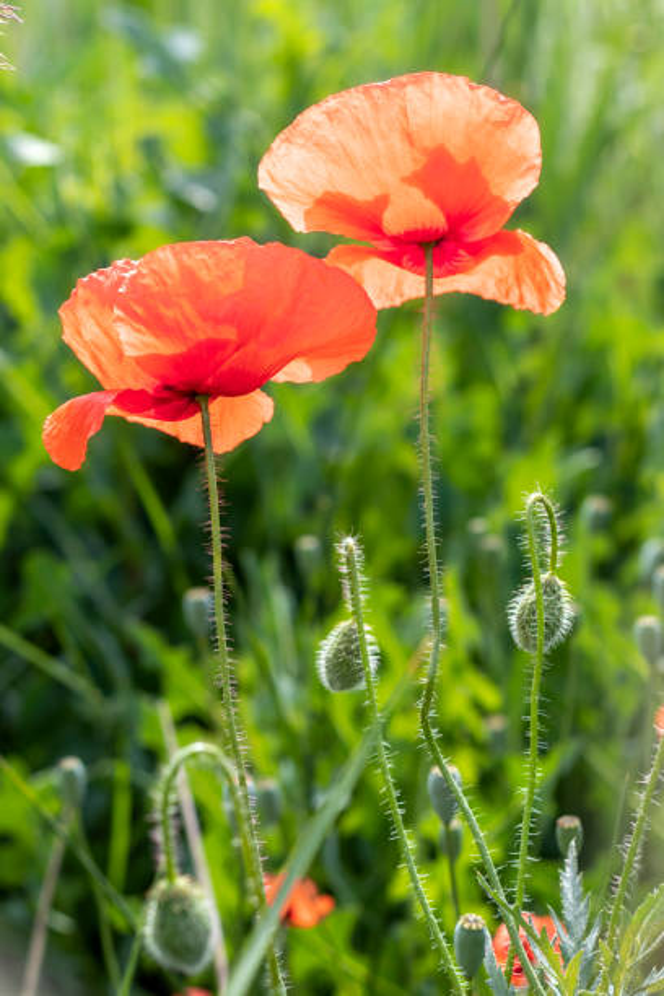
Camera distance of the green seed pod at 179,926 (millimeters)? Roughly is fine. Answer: 454
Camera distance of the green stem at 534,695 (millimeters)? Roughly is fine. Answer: 417
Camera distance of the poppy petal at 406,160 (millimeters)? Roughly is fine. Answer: 408
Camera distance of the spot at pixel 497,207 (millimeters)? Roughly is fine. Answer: 417
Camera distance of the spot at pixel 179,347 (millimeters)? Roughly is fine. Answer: 399
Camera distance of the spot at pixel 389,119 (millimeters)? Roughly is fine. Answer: 401
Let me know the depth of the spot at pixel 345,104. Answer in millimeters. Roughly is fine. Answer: 400
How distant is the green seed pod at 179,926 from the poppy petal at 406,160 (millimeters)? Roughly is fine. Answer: 180
